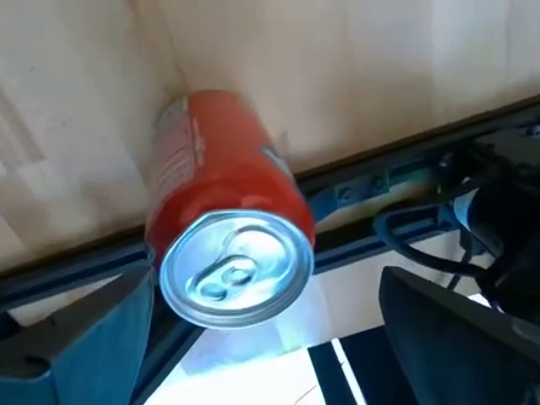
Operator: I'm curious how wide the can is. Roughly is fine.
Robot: 64 millimetres.
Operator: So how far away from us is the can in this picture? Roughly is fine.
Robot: 148 millimetres.
